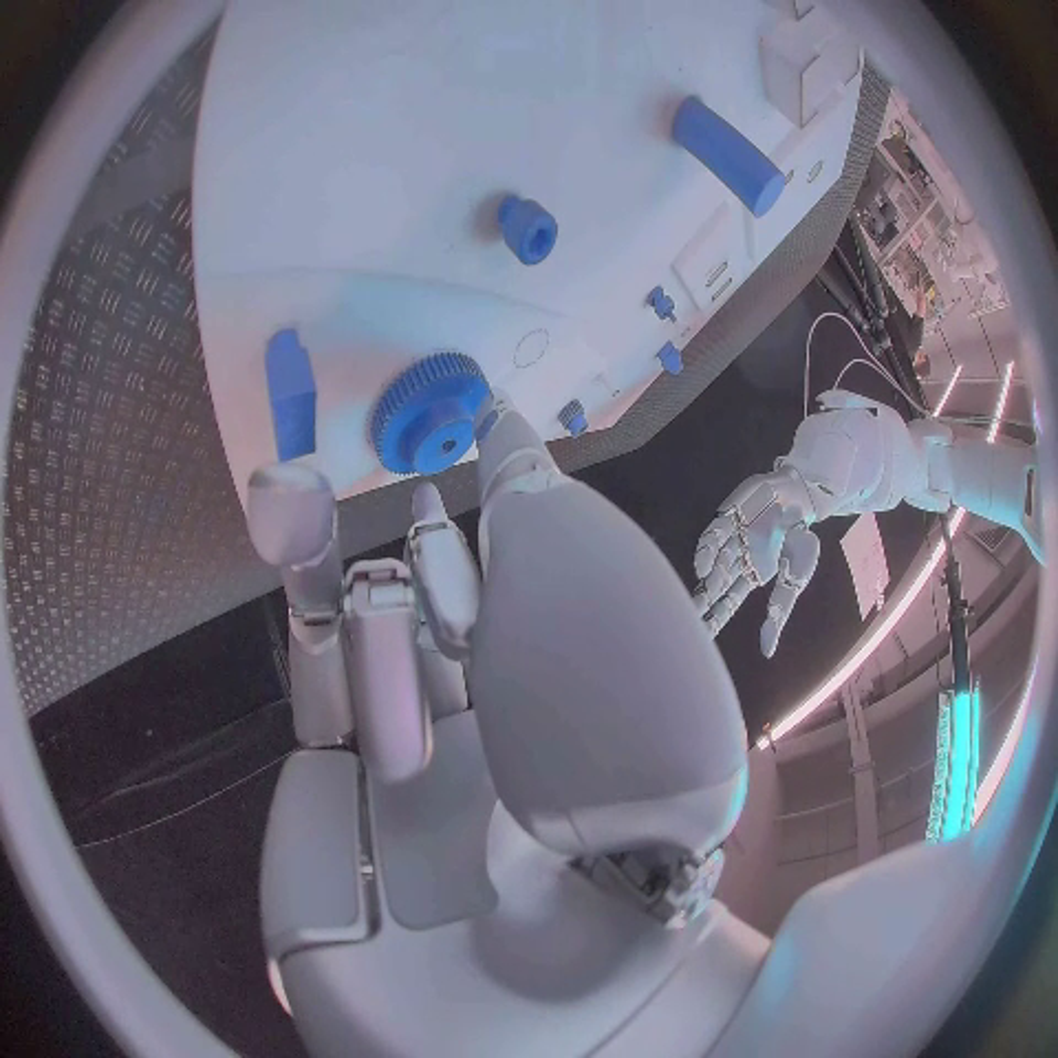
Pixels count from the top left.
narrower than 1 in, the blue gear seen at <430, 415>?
no
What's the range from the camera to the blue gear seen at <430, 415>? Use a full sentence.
Relative to the camera, the blue gear seen at <430, 415> sits at a depth of 115 mm.
